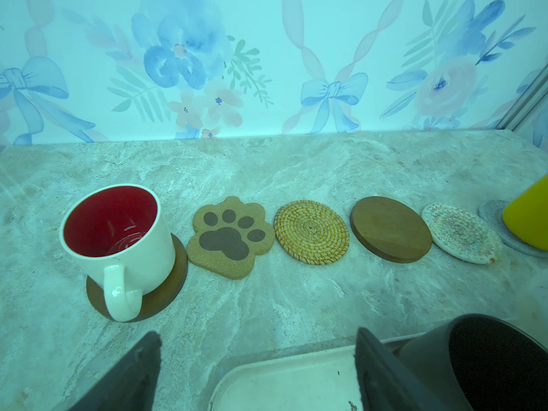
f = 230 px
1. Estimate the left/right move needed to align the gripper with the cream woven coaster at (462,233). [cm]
31.0 to the right
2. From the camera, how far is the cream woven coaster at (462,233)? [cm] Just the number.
33.8
